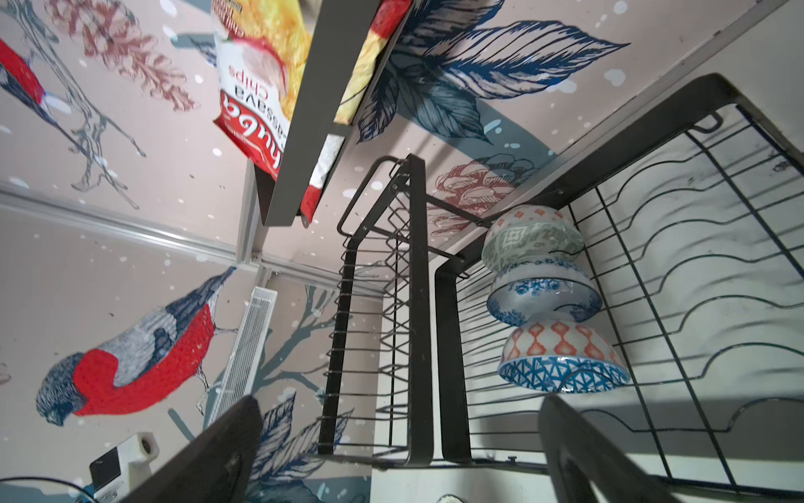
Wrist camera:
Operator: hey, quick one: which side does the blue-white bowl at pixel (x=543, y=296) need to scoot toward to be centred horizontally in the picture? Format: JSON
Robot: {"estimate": "left"}
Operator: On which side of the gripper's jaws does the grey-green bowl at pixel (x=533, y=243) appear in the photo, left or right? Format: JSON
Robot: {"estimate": "right"}
